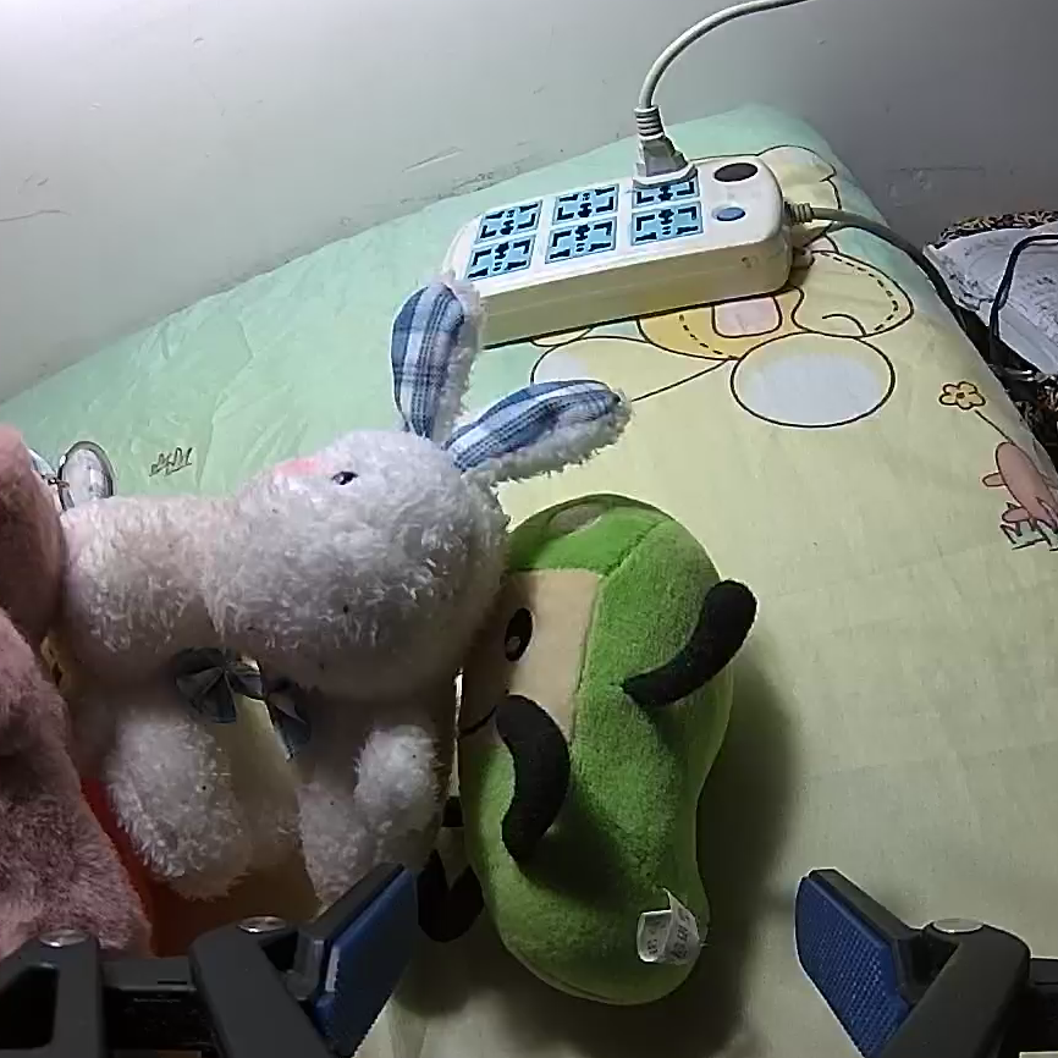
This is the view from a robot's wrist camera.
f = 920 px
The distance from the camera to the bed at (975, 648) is 27.1 cm.
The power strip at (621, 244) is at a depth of 39.8 cm.
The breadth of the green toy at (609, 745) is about 6.3 cm.
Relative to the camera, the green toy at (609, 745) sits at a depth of 21.1 cm.
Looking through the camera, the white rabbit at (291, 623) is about 19.7 cm away.
